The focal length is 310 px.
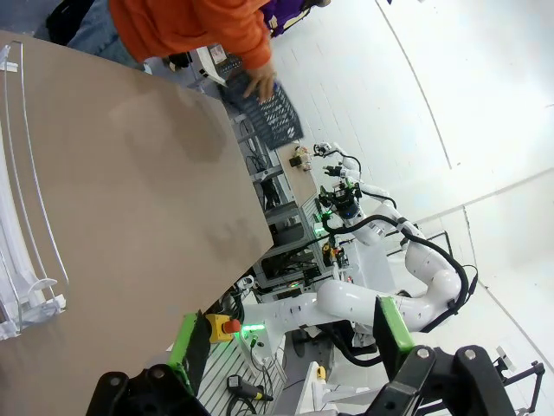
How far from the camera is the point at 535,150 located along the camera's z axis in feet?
10.610

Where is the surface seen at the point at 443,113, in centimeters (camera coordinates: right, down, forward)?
(215.1, -147.1, 363.8)

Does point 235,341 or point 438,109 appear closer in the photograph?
point 235,341

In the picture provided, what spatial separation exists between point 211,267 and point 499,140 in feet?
14.050

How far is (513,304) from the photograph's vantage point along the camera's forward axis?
9.659 ft

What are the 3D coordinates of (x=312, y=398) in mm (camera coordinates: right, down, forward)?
(120, 698, 1121)

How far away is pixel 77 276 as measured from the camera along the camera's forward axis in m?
0.376

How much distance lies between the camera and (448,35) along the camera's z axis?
10.814 feet

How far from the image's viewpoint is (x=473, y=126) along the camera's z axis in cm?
352.7

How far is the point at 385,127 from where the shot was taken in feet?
12.974

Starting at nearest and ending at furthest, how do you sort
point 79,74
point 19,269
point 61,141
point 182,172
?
1. point 19,269
2. point 61,141
3. point 79,74
4. point 182,172

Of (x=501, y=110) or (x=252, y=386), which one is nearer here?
(x=252, y=386)

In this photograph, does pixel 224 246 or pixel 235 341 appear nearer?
pixel 224 246

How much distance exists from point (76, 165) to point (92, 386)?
33.5 centimetres

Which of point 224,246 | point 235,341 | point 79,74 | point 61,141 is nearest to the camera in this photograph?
point 61,141

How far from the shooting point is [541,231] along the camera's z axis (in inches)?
134.72

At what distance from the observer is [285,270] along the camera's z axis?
10.257 ft

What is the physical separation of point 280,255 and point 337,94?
2.432 m

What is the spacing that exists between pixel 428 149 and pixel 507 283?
2.142 meters

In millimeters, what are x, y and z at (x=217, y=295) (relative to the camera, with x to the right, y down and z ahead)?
(-155, 171, 720)

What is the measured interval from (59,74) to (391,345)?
2.017ft

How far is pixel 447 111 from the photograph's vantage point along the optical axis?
360.6 cm

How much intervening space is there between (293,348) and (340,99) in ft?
11.005
